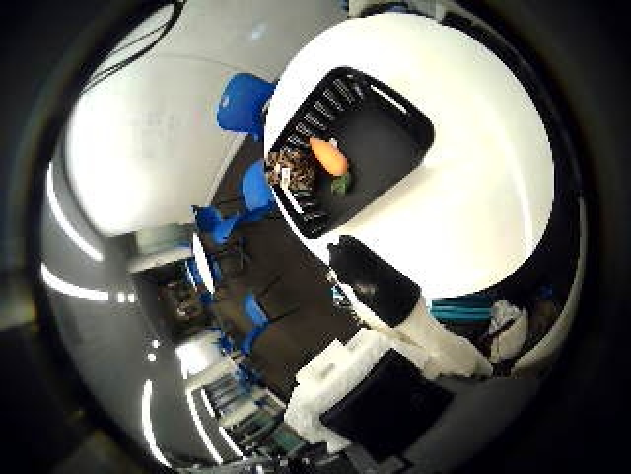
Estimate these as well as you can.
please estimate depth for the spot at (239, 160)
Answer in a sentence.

The distance from the camera to the spot at (239, 160) is 2.15 meters.

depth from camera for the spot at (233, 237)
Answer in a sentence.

From where the picture was taken, the spot at (233, 237) is about 2.73 meters away.

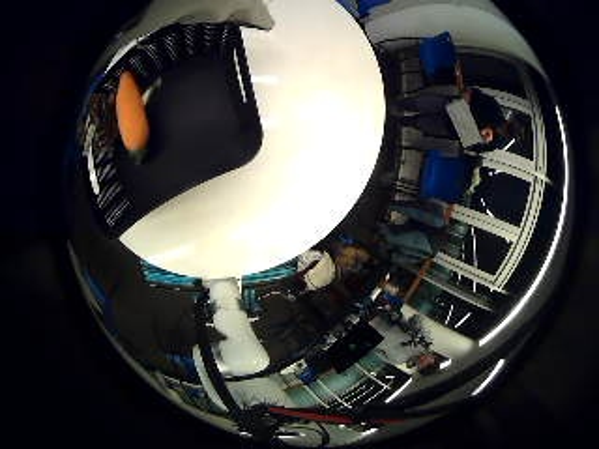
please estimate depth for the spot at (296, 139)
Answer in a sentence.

The distance from the camera to the spot at (296, 139) is 0.35 meters.

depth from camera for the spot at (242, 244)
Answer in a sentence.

From where the picture was taken, the spot at (242, 244) is about 0.33 meters away.

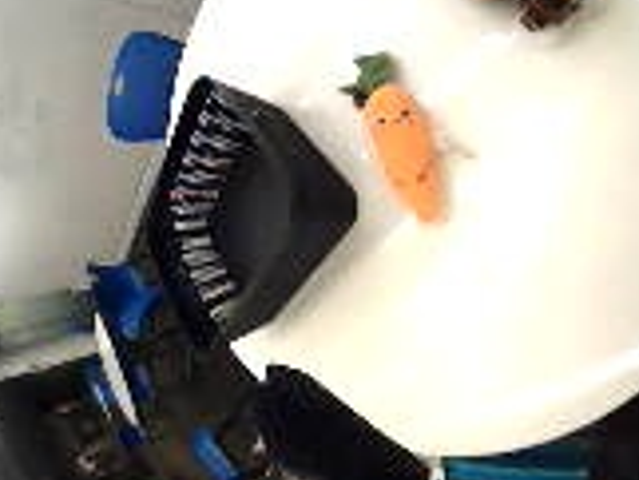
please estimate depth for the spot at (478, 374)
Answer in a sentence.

The distance from the camera to the spot at (478, 374) is 0.30 meters.

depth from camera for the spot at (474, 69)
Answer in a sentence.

From where the picture was taken, the spot at (474, 69) is about 0.27 meters away.

